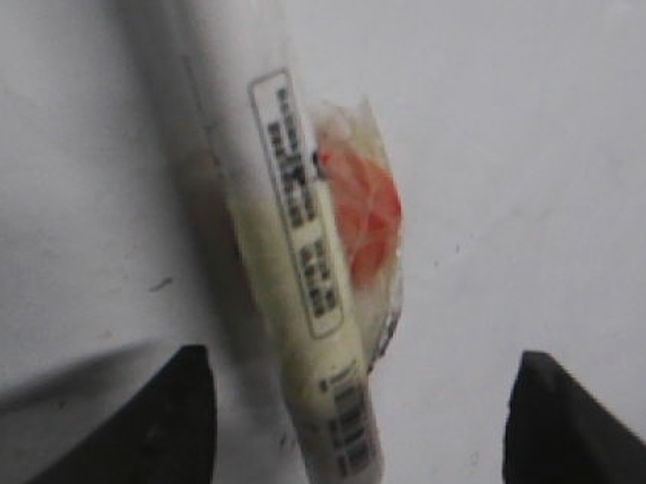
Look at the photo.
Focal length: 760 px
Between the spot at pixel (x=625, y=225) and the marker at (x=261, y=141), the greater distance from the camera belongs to the spot at pixel (x=625, y=225).
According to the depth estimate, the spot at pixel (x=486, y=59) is 143 millimetres from the camera.
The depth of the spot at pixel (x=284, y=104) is 106 millimetres.
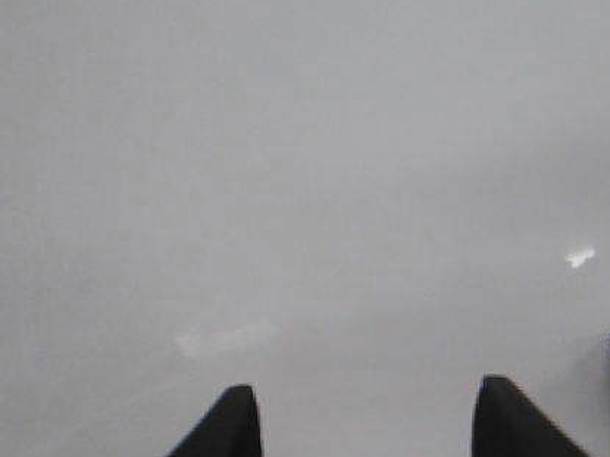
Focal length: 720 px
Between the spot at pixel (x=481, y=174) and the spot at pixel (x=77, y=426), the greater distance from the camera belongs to the spot at pixel (x=77, y=426).
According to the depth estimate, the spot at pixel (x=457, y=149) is 288 millimetres from the camera.
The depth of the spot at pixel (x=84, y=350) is 373 millimetres.
